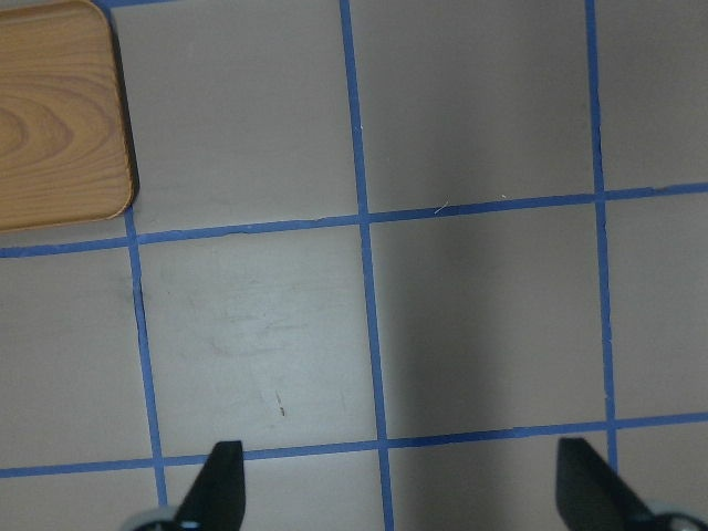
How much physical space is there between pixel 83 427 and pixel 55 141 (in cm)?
30.3

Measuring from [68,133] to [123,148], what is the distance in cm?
6.0

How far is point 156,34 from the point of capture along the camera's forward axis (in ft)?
1.697

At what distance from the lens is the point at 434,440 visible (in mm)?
542

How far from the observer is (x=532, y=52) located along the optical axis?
51.2cm

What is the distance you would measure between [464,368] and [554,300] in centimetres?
11.8

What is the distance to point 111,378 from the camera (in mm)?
543

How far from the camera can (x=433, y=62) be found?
1.689ft

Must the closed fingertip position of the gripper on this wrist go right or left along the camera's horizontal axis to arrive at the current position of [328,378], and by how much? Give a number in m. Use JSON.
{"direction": "left", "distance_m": 0.044}

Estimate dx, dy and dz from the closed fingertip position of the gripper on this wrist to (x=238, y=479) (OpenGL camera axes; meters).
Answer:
(-0.045, -0.001, 0.020)

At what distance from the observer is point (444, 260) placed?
528 millimetres

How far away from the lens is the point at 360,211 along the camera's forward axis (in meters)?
0.526

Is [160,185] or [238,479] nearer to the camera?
[238,479]

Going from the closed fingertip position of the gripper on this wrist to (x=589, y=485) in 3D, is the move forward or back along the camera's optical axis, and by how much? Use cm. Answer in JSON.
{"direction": "back", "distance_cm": 3.5}

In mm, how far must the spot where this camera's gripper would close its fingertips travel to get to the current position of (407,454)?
411

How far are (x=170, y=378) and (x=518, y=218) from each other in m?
0.400

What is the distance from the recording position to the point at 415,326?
21.01 inches

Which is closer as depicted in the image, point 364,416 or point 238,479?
point 238,479

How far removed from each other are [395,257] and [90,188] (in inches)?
12.68

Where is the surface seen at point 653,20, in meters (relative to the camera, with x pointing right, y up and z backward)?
(0.294, 0.244, -0.508)

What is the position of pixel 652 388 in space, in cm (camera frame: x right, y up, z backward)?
(30.7, -13.0, -53.4)

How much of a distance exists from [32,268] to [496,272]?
1.589ft

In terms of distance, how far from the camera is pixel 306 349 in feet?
1.763

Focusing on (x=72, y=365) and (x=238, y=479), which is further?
(x=72, y=365)

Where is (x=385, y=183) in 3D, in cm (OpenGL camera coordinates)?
(2.7, 8.3, -52.4)
